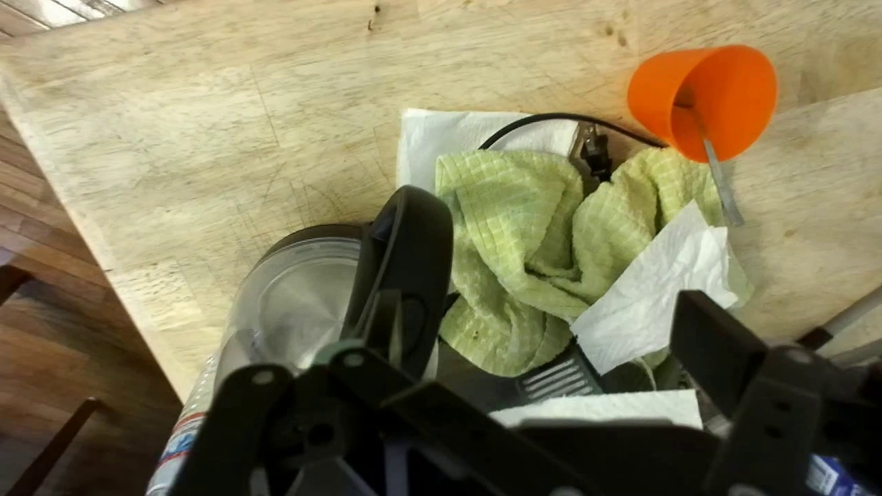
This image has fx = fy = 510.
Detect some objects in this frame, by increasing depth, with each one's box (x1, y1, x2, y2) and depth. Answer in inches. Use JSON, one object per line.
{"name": "white paper napkin", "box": [490, 390, 702, 429], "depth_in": 12.4}
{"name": "orange plastic cup", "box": [628, 45, 777, 163], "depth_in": 13.6}
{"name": "green cloth", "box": [436, 149, 724, 376], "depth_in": 14.6}
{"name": "metal spoon", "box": [675, 91, 743, 227], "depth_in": 14.9}
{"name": "white paper napkin", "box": [571, 201, 737, 374], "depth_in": 14.9}
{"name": "white paper napkin", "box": [396, 109, 578, 193], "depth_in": 15.2}

